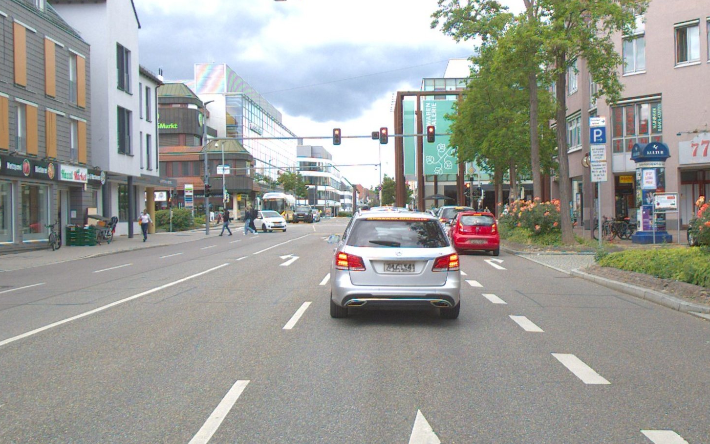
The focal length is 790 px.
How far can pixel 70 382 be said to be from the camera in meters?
7.06

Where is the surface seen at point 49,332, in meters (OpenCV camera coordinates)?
(-3.66, 1.26, 9.72)

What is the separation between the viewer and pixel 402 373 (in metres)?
7.32

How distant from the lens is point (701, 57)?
4086 cm

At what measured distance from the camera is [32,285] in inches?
665

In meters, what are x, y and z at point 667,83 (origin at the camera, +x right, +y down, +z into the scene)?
(17.19, -7.23, 42.41)

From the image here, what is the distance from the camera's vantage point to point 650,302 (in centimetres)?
1307

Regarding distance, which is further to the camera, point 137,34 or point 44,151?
point 137,34

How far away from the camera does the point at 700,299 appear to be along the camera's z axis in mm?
12269

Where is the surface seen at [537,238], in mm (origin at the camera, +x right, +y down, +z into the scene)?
(7218, 637, 30865)

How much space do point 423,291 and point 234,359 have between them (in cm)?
292

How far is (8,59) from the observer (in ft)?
96.7

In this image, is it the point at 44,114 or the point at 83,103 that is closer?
the point at 44,114

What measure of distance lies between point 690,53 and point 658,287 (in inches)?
1247

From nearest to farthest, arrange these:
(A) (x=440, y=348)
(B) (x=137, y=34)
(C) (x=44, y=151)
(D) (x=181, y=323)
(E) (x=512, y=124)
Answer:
(A) (x=440, y=348)
(D) (x=181, y=323)
(C) (x=44, y=151)
(E) (x=512, y=124)
(B) (x=137, y=34)

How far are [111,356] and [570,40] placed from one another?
23145 mm

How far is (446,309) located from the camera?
1074 cm

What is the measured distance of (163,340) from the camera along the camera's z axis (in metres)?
9.11

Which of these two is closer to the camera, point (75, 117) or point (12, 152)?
point (12, 152)

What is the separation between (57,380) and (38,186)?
27205 millimetres

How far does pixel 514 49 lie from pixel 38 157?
18.9 m

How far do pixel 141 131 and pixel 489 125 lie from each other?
24.2 metres

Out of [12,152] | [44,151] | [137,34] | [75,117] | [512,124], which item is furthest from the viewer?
[137,34]
